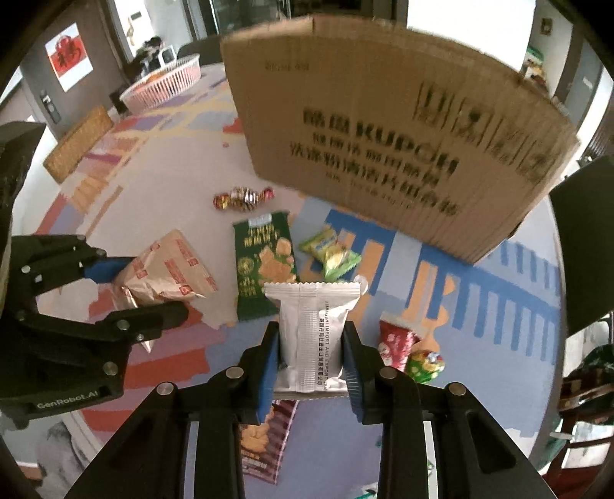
range to the white packet at (313, 338) = 4.0 in
closest to lens, the spot at pixel (492, 298) or the spot at pixel (406, 106) = the spot at pixel (406, 106)
less depth (the spot at pixel (205, 123) vs the spot at pixel (257, 72)) = the spot at pixel (257, 72)
shallower of the spot at pixel (233, 370) and the spot at pixel (334, 108) = the spot at pixel (233, 370)
camera-to-spot at pixel (390, 162) distance = 5.3 in
